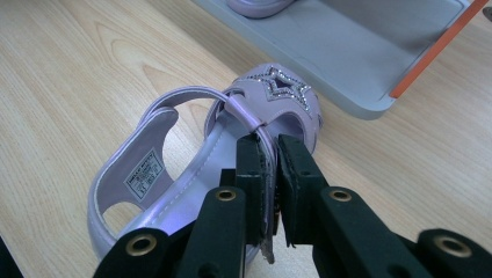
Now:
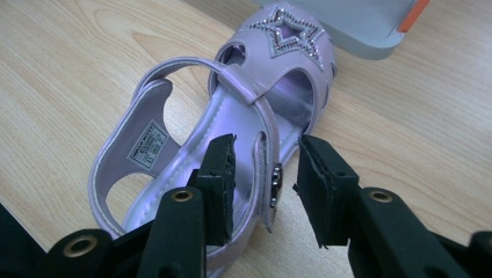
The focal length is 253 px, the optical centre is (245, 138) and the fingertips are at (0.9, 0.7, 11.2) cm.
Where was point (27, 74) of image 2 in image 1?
[39, 93]
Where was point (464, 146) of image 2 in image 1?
[439, 217]
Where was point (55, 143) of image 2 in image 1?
[51, 162]
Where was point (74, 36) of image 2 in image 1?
[89, 62]
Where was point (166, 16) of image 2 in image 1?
[177, 53]
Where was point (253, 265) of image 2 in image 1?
out of view
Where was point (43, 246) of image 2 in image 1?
[19, 265]
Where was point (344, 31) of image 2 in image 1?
[338, 90]
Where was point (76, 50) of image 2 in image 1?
[88, 75]
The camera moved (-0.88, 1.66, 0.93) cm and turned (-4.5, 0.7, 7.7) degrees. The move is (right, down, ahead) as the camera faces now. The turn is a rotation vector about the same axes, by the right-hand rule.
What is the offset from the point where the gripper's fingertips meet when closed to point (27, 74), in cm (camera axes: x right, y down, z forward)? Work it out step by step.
In image 1: (39, 93)
Lens distortion: small
Without the rotation = (39, 93) rotated by (4.5, -0.7, -7.7) degrees = (25, 101)
Disparity in y = 101 - 74 = 27 px
Pixels from centre = 101 - 138 = -37 px
Depth = (focal length × move down - pixels from centre × move ahead) / disparity = (253 × 1.66 - (-37) × 0.93) / 27 = (419.98 - (-34.41)) / 27 = 454.39 / 27 = 16.8 cm
Right of the camera = (x - centre x) × depth / focal length = (27 - 245) × 16.8 / 253 = -14.5 cm
Down from the camera = (y - centre y) × depth / focal length = (74 - 138) × 16.8 / 253 = -4.2 cm
From the fingertips = (right, down, depth) - fingertips = (-14.5, -4.2, 16.8) - (0.9, 0.7, 11.2) = (-15.4, -4.9, 5.6) cm
If I closed now, would that point be between the fingertips? no
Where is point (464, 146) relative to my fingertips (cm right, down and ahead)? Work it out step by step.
In image 1: (439, 217)
Lens distortion: small
Without the rotation = (439, 217) rotated by (4.5, -0.7, -7.7) degrees = (438, 170)
Disparity in x = 438 - 464 = -26 px
Pixels from centre = 438 - 245 = 193 px
Depth = (focal length × move right - pixels from centre × move ahead) / disparity = (253 × (-0.88) - 193 × 0.93) / (-26) = (-222.64 - 179.49) / (-26) = -402.13 / (-26) = 15.5 cm
Right of the camera ≈ 13.6 cm
Down from the camera ≈ 0.5 cm
From the fingertips = (right, down, depth) - fingertips = (13.6, 0.5, 15.5) - (0.9, 0.7, 11.2) = (12.7, -0.2, 4.3) cm
If I closed now, would that point be between the fingertips? no
